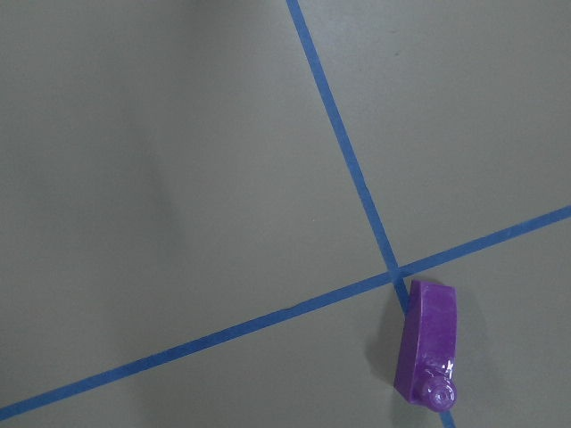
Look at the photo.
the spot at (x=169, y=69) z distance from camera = 14.6 inches.
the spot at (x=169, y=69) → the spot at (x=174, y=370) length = 10.3 inches.
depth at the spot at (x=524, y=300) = 14.4 inches.
